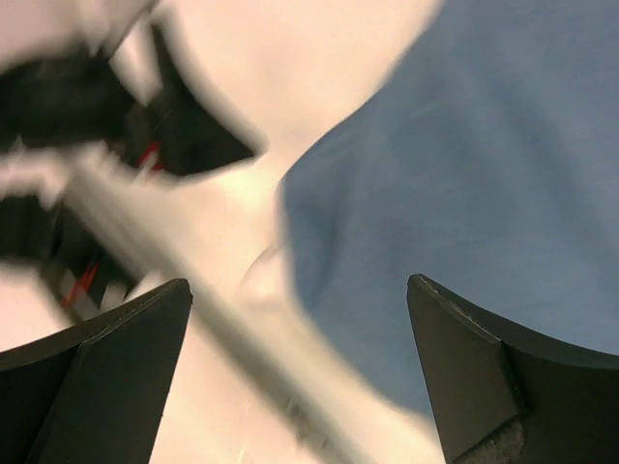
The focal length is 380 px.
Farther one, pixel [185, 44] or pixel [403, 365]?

pixel [185, 44]

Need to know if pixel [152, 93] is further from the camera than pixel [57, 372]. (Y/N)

Y

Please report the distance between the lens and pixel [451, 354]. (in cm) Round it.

10 cm

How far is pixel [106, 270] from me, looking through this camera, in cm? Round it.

48 cm

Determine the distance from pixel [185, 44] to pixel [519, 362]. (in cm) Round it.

60 cm

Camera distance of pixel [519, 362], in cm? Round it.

7 cm

